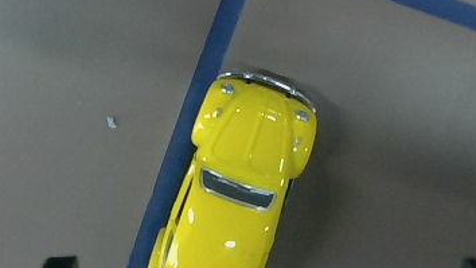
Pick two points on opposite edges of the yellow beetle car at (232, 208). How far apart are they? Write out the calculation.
Actual span ≈ 3.9 cm
Edge pixels: (179, 190), (277, 223)
Span in pixels = √((277 - 179)² + (223 - 190)²) = 103 px
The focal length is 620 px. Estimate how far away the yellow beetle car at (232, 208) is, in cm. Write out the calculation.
Depth = focal length × actual span / span in pixels = 620 × 3.9 / 103 = 23.5 cm
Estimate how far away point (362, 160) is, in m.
0.256
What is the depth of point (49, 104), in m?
0.262
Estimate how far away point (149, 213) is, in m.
0.262
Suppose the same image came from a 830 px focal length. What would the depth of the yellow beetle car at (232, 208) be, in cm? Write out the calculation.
Depth = focal length × actual span / span in pixels = 830 × 3.9 / 103 = 31.4 cm
